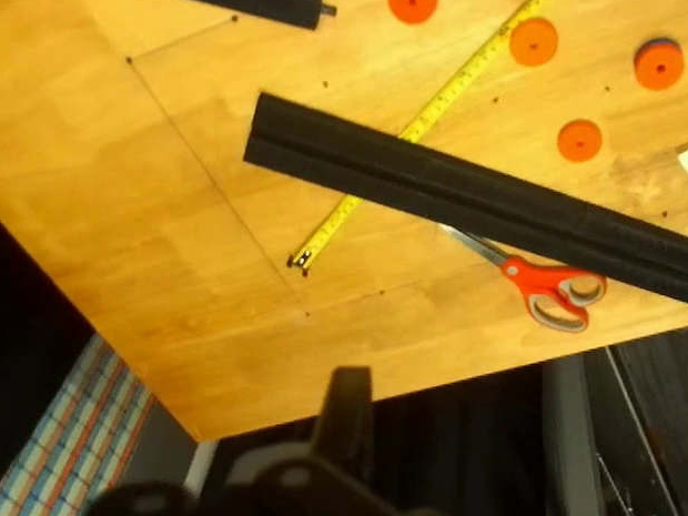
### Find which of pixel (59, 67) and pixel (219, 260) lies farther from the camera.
pixel (219, 260)

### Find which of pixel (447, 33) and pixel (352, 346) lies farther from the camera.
pixel (352, 346)

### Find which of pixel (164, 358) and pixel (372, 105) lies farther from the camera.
pixel (164, 358)

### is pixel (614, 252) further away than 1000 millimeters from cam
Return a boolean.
False

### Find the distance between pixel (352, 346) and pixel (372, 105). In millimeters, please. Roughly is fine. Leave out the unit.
299

